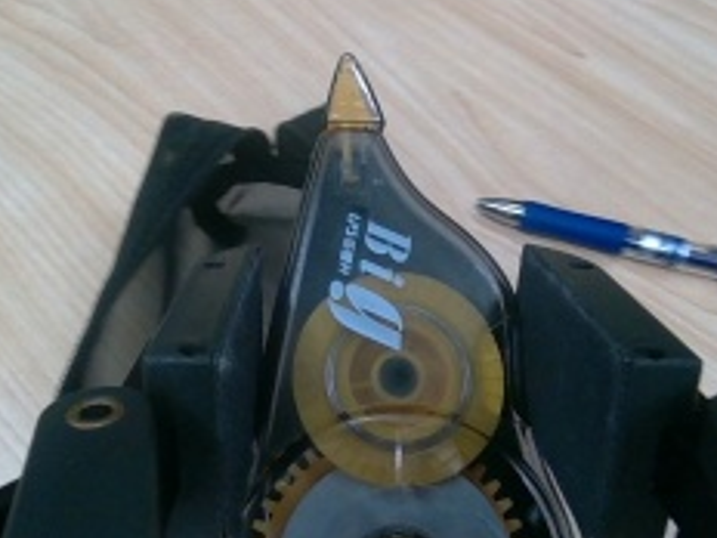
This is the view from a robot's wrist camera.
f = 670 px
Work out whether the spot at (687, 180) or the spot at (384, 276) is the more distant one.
spot at (687, 180)

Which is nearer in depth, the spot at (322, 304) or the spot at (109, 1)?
spot at (322, 304)

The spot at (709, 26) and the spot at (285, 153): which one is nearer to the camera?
spot at (285, 153)

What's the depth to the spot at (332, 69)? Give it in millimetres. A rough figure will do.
296

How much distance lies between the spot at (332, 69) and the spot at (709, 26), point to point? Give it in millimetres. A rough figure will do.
175

